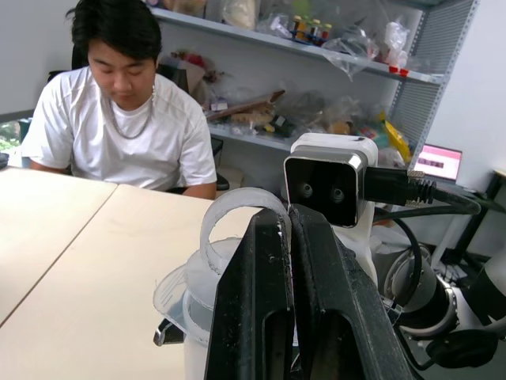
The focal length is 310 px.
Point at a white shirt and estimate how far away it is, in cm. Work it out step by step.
Position in the image: (73, 132)
Endpoints: (35, 112), (210, 141)
Apparent size = √((210 − 35)² + (141 − 112)²) = 177 px
True size ≈ 50.2 cm
Depth = focal length × true size / apparent size = 310 × 50.2 / 177 = 87.9 cm
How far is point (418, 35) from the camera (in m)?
1.593
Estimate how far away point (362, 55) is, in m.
1.382
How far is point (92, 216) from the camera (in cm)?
52.2
